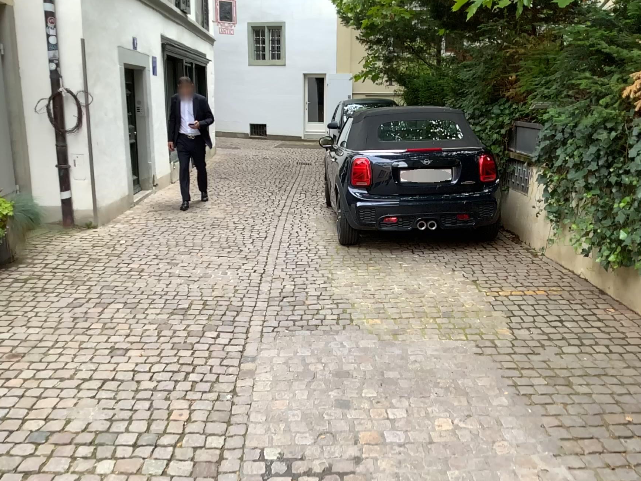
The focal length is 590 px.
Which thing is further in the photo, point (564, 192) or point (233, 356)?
point (564, 192)

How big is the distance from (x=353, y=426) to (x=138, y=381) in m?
1.22

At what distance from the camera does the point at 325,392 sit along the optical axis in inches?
123

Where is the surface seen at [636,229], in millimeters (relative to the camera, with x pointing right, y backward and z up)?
(1982, -3684, 72)

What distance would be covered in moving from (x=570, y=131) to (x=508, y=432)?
8.95 feet

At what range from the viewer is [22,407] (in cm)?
292

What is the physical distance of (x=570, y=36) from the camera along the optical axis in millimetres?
4408

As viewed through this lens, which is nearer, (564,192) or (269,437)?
(269,437)

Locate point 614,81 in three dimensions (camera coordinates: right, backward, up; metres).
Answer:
(1.96, -3.91, 1.06)

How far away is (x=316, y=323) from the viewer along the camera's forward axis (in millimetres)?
4117

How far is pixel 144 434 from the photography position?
2709mm

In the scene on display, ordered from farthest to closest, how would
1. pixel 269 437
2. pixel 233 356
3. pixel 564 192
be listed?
pixel 564 192 > pixel 233 356 > pixel 269 437

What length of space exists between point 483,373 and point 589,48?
2.58 meters

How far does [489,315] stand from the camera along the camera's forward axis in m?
4.25

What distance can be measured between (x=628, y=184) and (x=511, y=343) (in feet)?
4.43

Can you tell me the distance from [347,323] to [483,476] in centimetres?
182

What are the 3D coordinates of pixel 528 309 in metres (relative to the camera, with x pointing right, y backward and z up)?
(1.53, -4.34, -0.51)

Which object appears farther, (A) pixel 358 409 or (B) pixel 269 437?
(A) pixel 358 409

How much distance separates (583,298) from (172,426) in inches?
130

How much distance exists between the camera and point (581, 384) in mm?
3191

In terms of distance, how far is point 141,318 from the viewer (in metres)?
4.16

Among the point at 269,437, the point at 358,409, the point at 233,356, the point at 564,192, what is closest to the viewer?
the point at 269,437

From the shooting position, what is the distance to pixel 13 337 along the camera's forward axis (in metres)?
3.76
